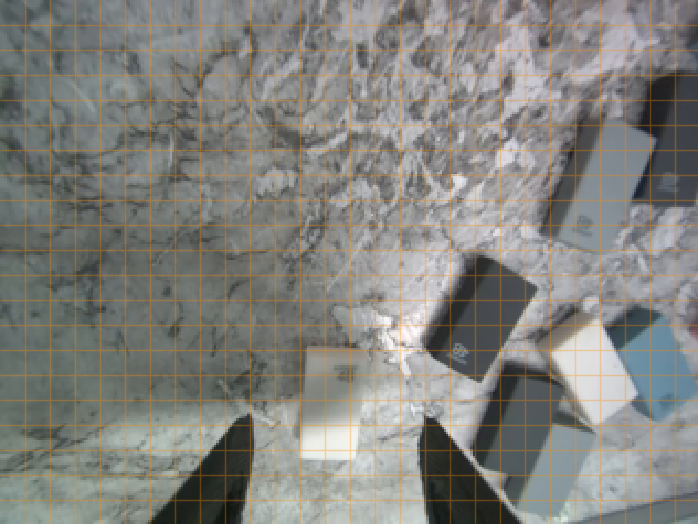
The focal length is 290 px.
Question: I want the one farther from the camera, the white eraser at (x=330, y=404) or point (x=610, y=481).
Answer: point (x=610, y=481)

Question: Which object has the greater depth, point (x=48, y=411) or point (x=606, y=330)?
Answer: point (x=606, y=330)

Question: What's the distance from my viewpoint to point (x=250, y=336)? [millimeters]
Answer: 116

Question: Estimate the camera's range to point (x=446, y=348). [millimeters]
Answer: 120

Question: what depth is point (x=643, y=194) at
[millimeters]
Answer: 123

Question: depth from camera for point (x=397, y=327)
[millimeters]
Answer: 126

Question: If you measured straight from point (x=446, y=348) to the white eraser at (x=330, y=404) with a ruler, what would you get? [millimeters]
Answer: 51

